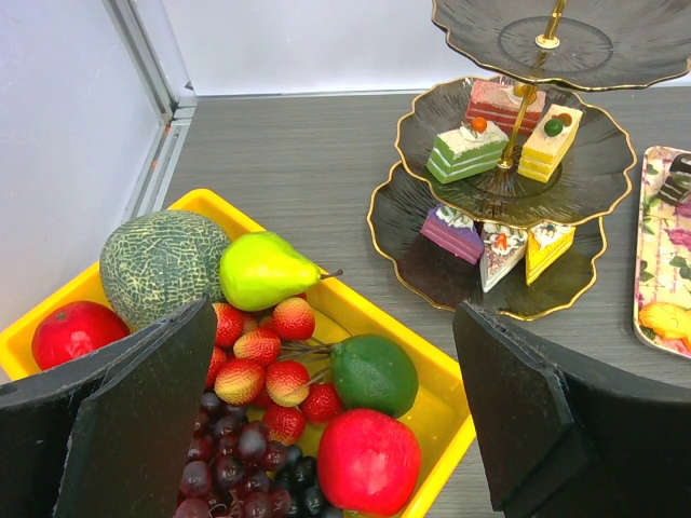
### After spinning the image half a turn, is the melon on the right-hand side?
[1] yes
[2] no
1

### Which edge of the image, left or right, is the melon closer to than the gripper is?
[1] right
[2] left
2

